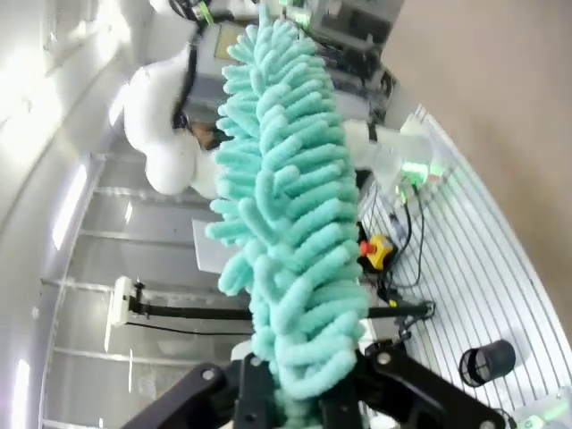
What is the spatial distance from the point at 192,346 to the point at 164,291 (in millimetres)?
572

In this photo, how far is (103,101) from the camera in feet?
9.952

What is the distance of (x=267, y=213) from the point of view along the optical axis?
0.114 m

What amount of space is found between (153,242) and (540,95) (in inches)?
124.29

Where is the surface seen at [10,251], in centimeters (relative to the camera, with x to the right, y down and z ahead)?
(-196.9, 21.6, 166.6)

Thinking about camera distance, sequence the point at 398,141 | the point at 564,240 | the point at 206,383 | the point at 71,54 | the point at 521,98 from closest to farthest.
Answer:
the point at 206,383 < the point at 564,240 < the point at 521,98 < the point at 398,141 < the point at 71,54

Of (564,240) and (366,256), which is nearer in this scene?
(564,240)

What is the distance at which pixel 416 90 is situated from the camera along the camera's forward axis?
65.4 cm

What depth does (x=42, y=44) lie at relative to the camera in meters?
1.606

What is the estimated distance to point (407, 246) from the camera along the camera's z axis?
2.837 ft

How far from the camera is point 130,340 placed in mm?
2339

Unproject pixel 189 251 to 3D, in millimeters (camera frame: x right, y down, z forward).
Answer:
(-977, 304, 3106)

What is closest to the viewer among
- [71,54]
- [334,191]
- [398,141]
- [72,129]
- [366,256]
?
[334,191]

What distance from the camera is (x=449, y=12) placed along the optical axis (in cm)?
52.5

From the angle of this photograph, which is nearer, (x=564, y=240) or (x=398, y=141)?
(x=564, y=240)

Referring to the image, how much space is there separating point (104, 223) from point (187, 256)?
91.4 centimetres

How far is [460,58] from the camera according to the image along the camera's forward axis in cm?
51.3

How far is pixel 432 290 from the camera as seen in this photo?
0.757 m

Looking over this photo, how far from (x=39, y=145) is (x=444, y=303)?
2.765 metres

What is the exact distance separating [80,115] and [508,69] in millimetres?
3345

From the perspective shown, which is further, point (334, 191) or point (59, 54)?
point (59, 54)

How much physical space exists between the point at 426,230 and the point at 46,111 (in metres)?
2.716

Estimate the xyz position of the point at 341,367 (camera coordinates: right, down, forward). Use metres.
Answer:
(0.017, 0.044, 0.089)
